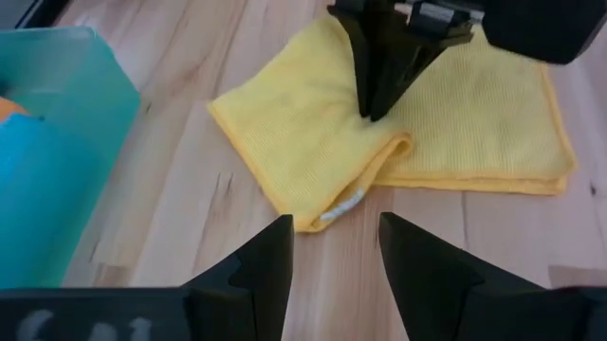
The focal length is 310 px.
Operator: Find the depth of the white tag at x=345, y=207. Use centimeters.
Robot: About 20 cm
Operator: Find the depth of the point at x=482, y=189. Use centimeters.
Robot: About 20 cm
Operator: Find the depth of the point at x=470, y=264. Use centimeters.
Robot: About 7 cm
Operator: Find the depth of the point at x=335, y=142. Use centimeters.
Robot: About 22 cm
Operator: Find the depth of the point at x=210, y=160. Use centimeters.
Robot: About 24 cm
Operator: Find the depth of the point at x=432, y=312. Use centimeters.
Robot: About 7 cm
